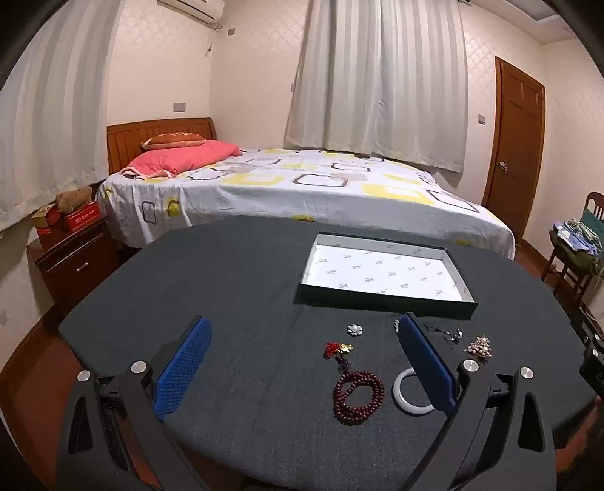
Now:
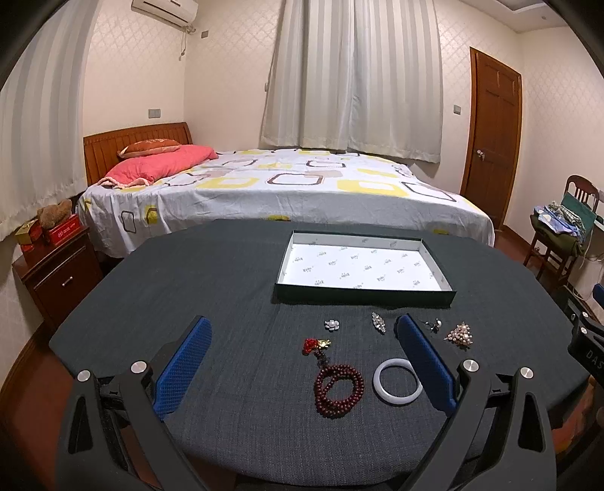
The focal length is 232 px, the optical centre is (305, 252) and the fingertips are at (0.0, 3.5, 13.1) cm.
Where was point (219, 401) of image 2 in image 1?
[234, 402]
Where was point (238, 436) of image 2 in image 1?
[252, 439]
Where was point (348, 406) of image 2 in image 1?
[367, 413]
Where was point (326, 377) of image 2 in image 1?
[347, 382]
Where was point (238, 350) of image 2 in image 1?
[257, 350]
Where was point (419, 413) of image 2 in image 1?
[435, 424]
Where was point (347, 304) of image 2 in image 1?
[371, 309]
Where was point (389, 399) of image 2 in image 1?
[408, 409]
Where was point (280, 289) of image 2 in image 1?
[304, 290]
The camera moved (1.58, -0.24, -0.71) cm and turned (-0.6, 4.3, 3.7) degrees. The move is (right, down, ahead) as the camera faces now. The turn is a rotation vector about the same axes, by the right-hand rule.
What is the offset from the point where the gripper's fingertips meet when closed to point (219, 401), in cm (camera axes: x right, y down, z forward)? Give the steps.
Match in image 1: (234, 402)
Lens distortion: too large to triangulate
Estimated depth: about 22.2 cm
Right of the camera: about -10.3 cm
Down from the camera: about 17.8 cm
From the fingertips = (right, down, depth) - fingertips = (-10.3, 17.8, 22.2) - (0.0, 3.5, 13.1) = (-10.3, 14.3, 9.1) cm
Between the fingers? no
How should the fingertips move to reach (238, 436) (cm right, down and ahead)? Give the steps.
Match in image 1: (252, 439)
Lens distortion: too large to triangulate
Estimated depth: about 18.6 cm
Right of the camera: about -7.3 cm
Down from the camera: about 20.0 cm
From the fingertips = (right, down, depth) - fingertips = (-7.3, 20.0, 18.6) - (0.0, 3.5, 13.1) = (-7.3, 16.5, 5.5) cm
Between the fingers? no
